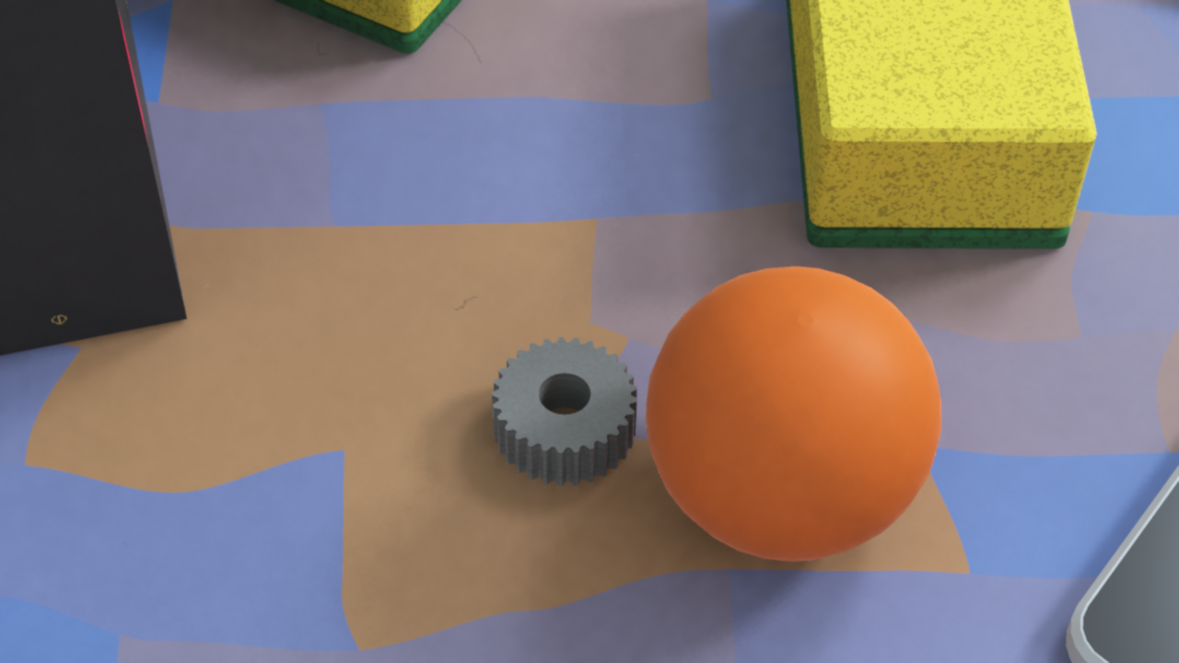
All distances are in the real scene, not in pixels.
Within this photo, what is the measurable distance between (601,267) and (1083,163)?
0.349 feet

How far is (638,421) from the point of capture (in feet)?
1.430

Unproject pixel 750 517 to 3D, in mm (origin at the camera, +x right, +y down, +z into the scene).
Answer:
(30, 34, 383)

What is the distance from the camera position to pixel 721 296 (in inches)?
15.43

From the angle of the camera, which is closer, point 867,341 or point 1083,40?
point 867,341

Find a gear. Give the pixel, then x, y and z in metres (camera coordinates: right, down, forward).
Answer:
(565, 436), at (-0.005, 0.021, 0.419)

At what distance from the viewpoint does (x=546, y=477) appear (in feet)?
1.389

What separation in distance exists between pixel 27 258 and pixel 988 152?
0.201 meters

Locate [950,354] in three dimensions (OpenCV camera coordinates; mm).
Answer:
(78, 5, 448)

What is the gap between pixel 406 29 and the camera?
49.7 centimetres

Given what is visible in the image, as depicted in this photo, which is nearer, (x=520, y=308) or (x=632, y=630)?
(x=632, y=630)

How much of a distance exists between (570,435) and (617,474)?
15 mm

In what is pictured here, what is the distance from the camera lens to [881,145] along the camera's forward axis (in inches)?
17.31

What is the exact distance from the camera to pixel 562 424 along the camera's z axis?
0.421 m

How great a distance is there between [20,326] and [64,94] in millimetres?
66

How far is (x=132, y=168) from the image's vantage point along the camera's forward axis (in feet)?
1.355

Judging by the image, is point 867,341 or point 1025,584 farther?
point 1025,584

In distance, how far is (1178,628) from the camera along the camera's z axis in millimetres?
396
